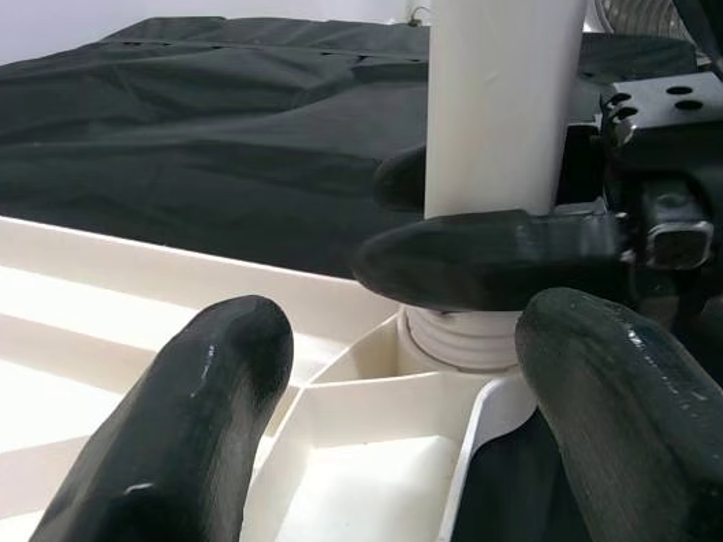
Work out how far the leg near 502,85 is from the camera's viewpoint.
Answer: 13.8 cm
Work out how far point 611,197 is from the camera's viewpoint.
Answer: 14.5 cm
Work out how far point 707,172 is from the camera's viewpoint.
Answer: 12.8 cm
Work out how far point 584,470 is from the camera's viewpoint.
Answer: 7.5 cm
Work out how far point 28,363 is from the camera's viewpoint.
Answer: 22.3 cm
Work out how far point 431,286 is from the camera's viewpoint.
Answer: 14.0 cm
